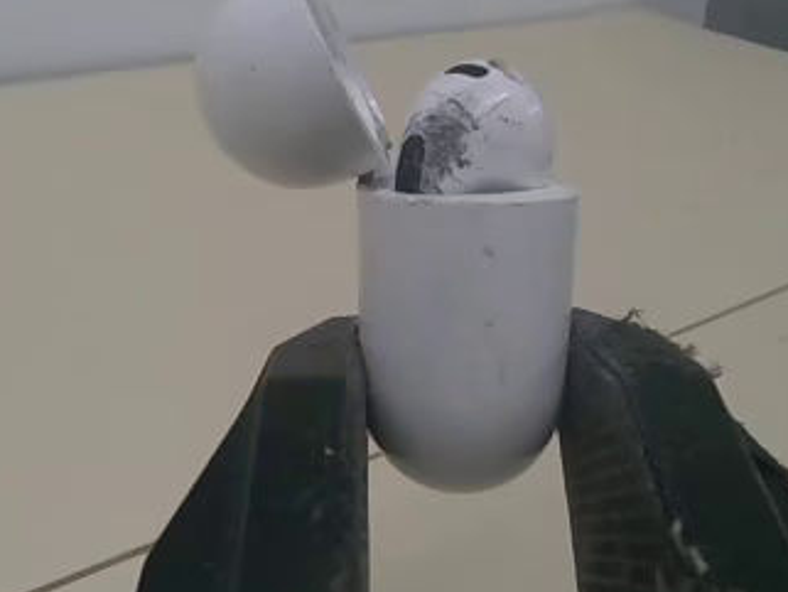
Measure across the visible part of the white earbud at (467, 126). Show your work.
Actual span ≈ 1.3 cm
Endpoints: (408, 126), (551, 126)
Span in the image = 551 - 408 = 143 px
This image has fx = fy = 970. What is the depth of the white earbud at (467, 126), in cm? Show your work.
Distance from the camera = focal length · actual span / span in the image = 970 · 1.3 / 143 = 8.8 cm
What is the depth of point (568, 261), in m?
0.084
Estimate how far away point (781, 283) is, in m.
0.377
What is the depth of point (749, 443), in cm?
7.1
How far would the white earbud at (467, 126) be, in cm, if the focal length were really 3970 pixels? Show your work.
Distance from the camera = focal length · actual span / span in the image = 3970 · 1.3 / 143 = 36.1 cm
